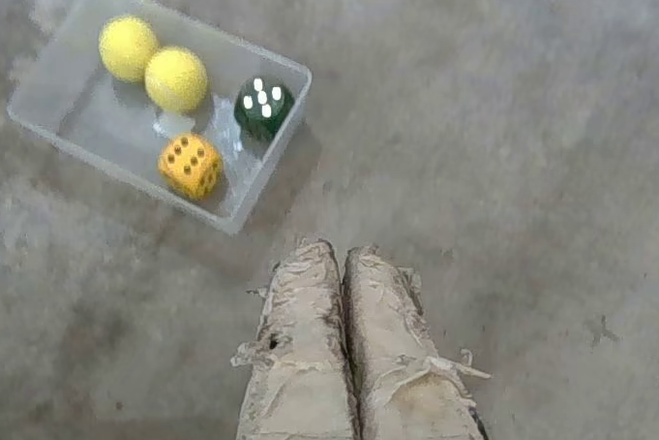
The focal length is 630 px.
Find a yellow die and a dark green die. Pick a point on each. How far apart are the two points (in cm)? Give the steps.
Yellow die: at (192, 166), depth ≈ 63.5 cm
Dark green die: at (263, 106), depth ≈ 64.0 cm
Gap across the image ≈ 9.6 cm
Depth gap = 64.0 − 63.5 = 0.5 cm
Total distance = √(gap across the image² + depth gap²) = √(9.6² + 0.5²) = 9.6 cm
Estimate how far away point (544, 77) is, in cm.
68.9
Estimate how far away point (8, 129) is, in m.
0.71
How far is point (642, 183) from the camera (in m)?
0.66
